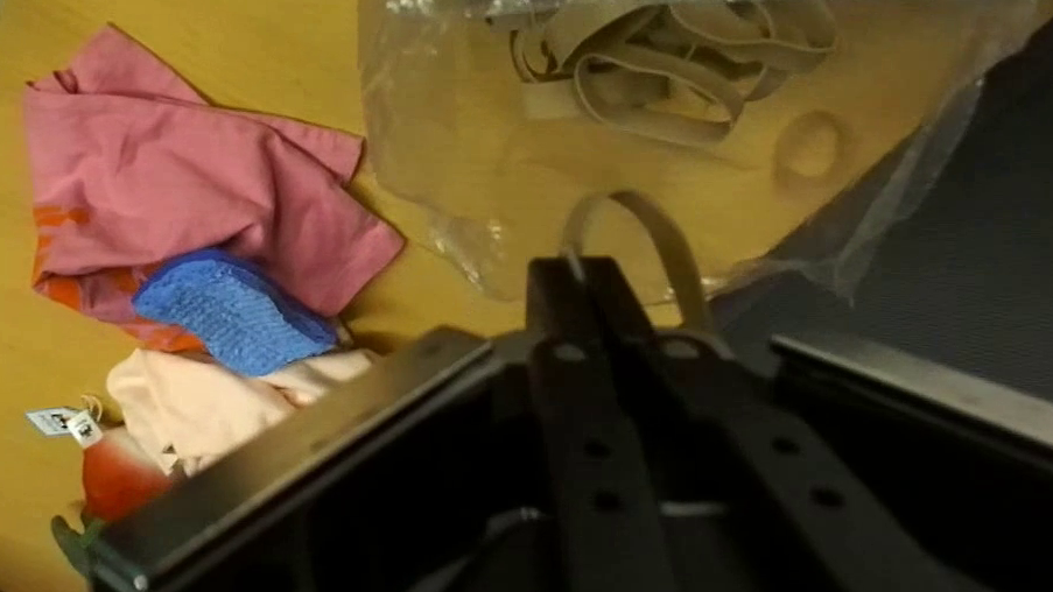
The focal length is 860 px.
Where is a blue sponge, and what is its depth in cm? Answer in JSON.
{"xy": [208, 294], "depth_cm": 46.9}
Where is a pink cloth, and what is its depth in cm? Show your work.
Pixel: (172, 177)
Opposite edges: (28, 140), (359, 290)
Apparent size = √((359 - 28)² + (290 - 140)²) = 363 px
Actual size ≈ 21.2 cm
Depth = focal length · actual size / apparent size = 860 · 21.2 / 363 = 50.2 cm
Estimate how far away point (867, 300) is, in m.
0.502
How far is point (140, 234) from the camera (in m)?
0.474
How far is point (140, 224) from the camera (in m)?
0.478
